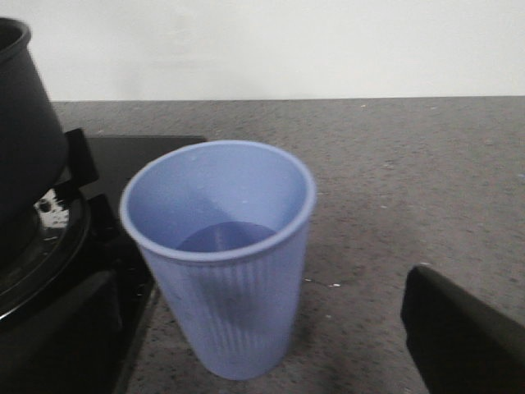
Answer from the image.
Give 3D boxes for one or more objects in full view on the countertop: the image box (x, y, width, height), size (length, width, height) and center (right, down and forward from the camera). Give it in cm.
blue plastic cup: [120, 140, 196, 240]; [7.9, 7.8, 10.4]; [-1.6, 3.8, 20.5] cm

